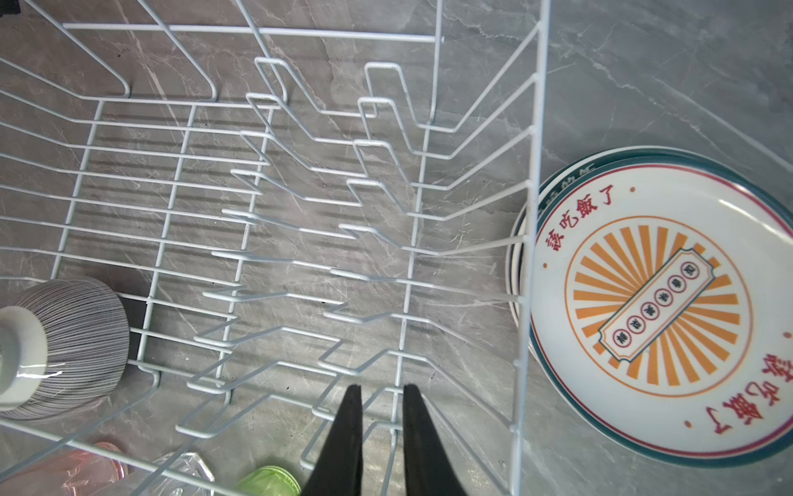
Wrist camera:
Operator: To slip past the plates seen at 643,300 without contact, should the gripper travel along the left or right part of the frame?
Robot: Left.
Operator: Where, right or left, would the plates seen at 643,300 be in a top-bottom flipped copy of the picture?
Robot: Right.
